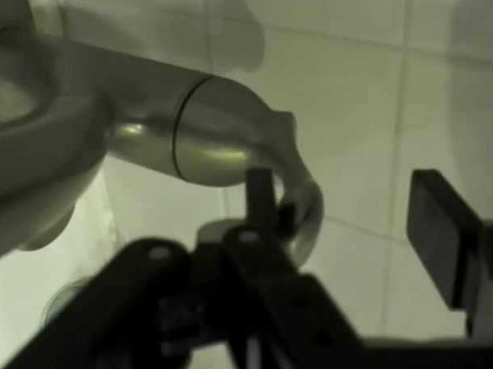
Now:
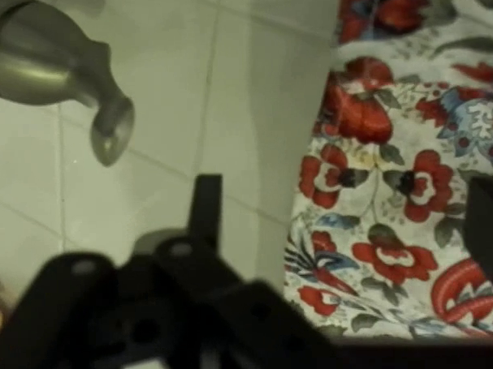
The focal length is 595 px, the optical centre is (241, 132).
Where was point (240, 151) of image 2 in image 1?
hidden
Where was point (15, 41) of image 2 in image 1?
[197, 122]
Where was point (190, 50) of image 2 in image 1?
[373, 100]
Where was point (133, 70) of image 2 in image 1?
[305, 128]
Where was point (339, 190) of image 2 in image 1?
out of view
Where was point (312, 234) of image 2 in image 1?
out of view
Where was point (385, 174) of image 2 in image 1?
out of view
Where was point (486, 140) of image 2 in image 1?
out of view
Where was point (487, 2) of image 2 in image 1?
out of view
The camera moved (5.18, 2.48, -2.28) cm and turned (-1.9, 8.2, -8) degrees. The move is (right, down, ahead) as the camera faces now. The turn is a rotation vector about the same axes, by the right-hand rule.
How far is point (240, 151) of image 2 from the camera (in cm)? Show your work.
In image 1: hidden, so can't triangulate
Depth: about 32.9 cm
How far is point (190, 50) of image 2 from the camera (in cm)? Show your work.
In image 1: (373, 100)
Lens distortion: small
Corrected for the turn = (373, 100) rotated by (1.9, -8.2, 8) degrees = (291, 94)
Disparity in x = 291 - 190 = 101 px
Pixels from centre = 291 - 241 = 50 px
Depth = (focal length * move right - pixels from centre * move ahead) / disparity = (595 * 5.18 - 50 * (-2.28)) / 101 = (3082.1 - (-114)) / 101 = 3196.1 / 101 = 31.6 cm
